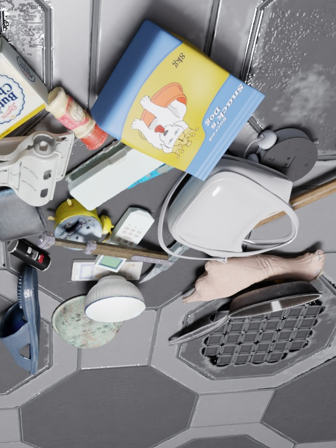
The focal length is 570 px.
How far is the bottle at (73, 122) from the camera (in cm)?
86.0
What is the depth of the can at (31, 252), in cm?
104.6
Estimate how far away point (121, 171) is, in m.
0.891
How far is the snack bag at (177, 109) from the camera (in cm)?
81.1
